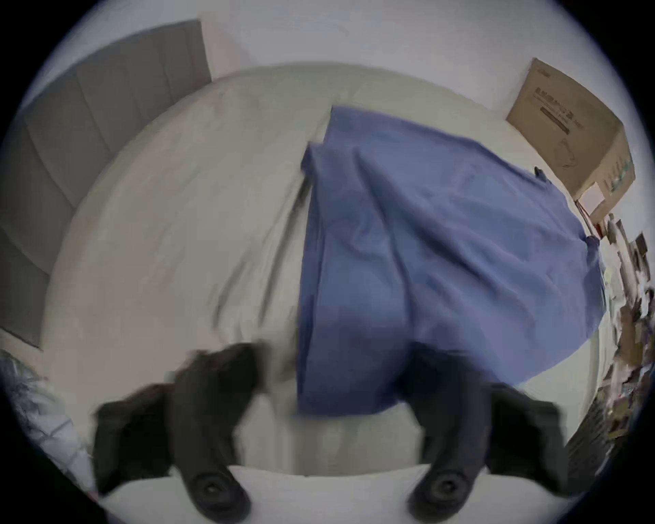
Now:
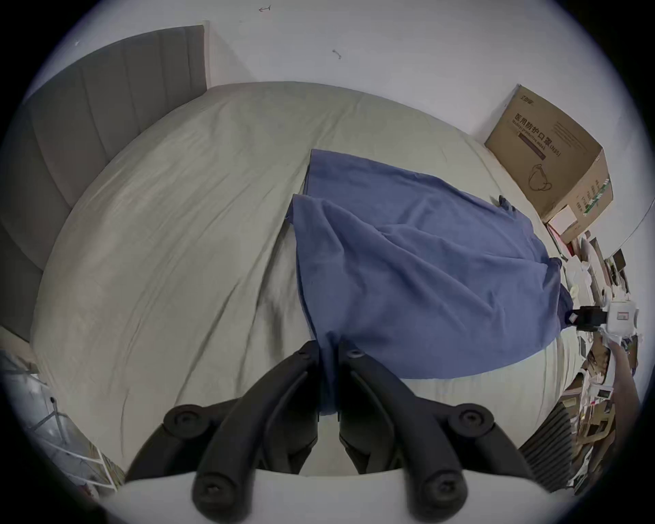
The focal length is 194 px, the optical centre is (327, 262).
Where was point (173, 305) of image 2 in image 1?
[163, 298]
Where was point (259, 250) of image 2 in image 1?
[271, 221]
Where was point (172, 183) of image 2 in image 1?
[171, 161]
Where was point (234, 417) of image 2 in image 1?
on the gripper
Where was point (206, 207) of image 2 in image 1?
[207, 179]
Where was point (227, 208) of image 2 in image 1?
[231, 176]
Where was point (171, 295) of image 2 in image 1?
[161, 285]
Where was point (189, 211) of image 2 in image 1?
[187, 186]
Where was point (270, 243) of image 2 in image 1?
[285, 210]
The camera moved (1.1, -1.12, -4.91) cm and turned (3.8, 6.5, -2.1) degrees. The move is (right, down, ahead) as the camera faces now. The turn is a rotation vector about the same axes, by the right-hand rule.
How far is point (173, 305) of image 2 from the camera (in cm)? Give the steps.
Same point in image 1: (163, 298)
Lens distortion: too large to triangulate
Estimated depth: about 13.8 cm
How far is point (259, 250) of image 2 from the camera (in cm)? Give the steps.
Same point in image 1: (271, 221)
Lens distortion: small
Without the rotation = (271, 221) rotated by (-3.8, -6.5, 2.1) degrees = (248, 230)
Shift in y = 230 - 250 = -20 px
Pixels from centre = 230 - 262 = -32 px
Depth = (focal length * move down - pixels from centre * move ahead) / shift = (194 * (-1.12) - (-32) * (-4.91)) / (-20) = (-217.28 - 157.12) / (-20) = -374.4 / (-20) = 18.7 cm
